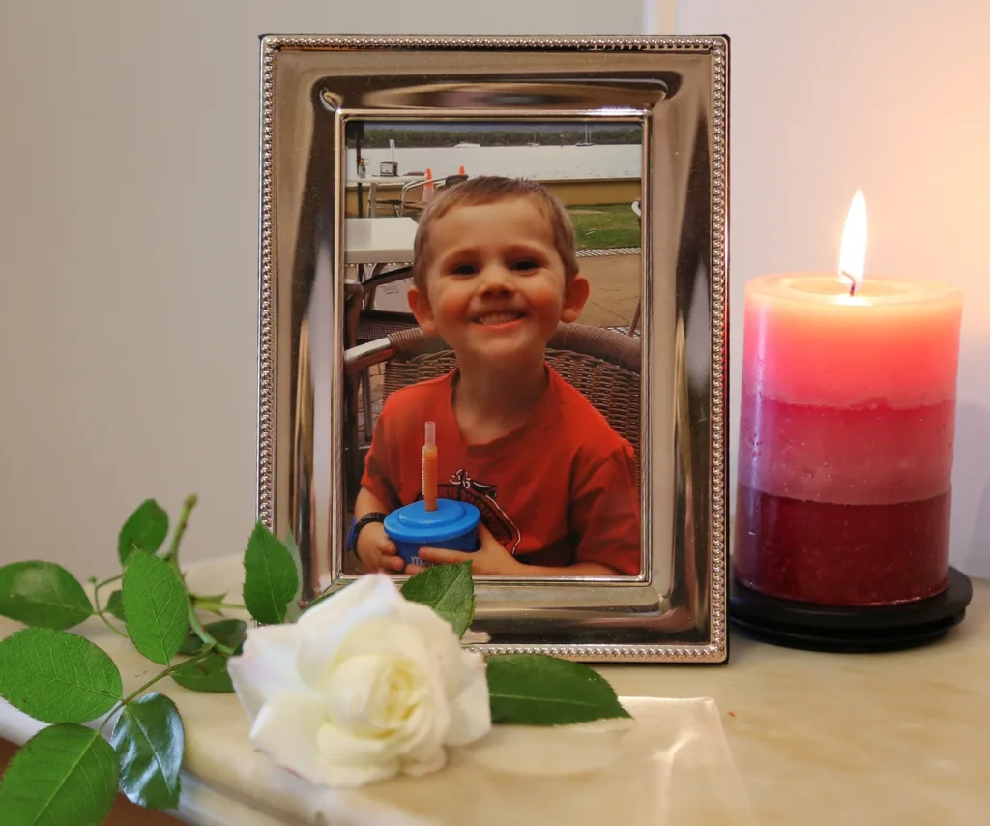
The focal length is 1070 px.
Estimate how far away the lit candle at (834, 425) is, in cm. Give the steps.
Opposite edges: (860, 191), (839, 604)
True size ≈ 19.0 cm
Size in pixels = √((860 - 839)² + (604 - 191)²) = 414 px
Depth = focal length · true size / size in pixels = 1070 · 19.0 / 414 = 49.1 cm
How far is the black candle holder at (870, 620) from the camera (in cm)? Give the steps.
Opposite edges: (728, 615), (970, 601)
True size ≈ 11.2 cm
Size in pixels = √((970 - 728)² + (615 - 601)²) = 242 px
Depth = focal length · true size / size in pixels = 1070 · 11.2 / 242 = 49.5 cm
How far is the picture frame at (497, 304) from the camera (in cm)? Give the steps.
Opposite edges: (505, 39), (505, 652)
True size ≈ 27.7 cm
Size in pixels = 652 - 39 = 613 px
Depth = focal length · true size / size in pixels = 1070 · 27.7 / 613 = 48.4 cm
